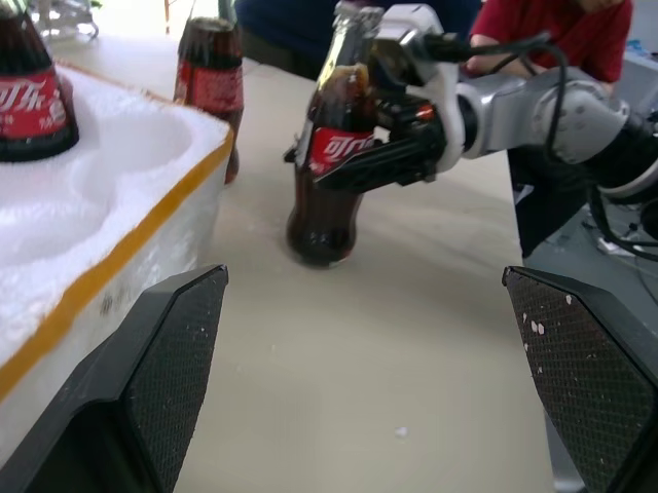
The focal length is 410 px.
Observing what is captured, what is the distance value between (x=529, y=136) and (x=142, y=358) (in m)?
0.330

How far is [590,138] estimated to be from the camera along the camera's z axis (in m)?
0.303

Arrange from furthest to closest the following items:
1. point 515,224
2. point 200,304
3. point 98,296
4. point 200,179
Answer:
point 515,224 > point 200,179 > point 98,296 > point 200,304

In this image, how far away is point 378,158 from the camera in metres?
0.270

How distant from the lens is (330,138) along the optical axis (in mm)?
261

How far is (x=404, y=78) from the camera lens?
0.919ft

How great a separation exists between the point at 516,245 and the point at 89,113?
1.259ft

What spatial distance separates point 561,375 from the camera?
0.256 feet

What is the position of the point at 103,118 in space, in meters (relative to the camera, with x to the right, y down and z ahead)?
(-0.135, -0.078, 0.240)

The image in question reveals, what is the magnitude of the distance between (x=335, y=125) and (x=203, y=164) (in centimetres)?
8.8

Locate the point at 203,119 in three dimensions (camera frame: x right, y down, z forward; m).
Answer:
(-0.078, -0.080, 0.251)

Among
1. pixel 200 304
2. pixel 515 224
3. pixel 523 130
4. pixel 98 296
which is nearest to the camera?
pixel 200 304

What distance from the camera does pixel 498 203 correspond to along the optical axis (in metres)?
0.472

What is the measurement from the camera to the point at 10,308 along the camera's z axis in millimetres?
128

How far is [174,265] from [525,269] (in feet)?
0.621

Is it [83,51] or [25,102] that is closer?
[25,102]

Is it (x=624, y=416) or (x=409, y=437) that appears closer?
(x=624, y=416)

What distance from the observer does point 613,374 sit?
0.064 m

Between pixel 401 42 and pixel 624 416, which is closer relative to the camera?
pixel 624 416

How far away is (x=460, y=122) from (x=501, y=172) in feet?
0.973

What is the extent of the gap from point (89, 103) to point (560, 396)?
27.2 cm

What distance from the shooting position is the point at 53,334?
13.4 centimetres

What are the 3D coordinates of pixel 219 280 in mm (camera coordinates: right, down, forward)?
(-27, 8, 99)
